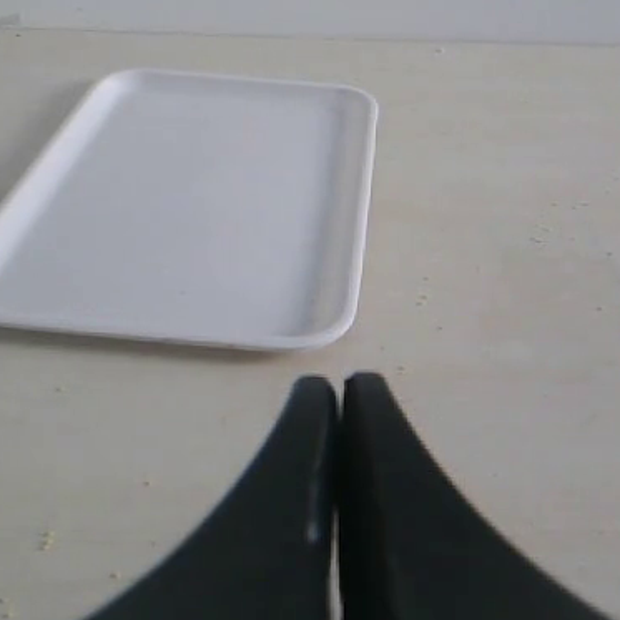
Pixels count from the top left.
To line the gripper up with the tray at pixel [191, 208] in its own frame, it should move 8.3 cm to the left and 8.8 cm down.
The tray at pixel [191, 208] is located 35.9 cm from the end effector's fingertips.
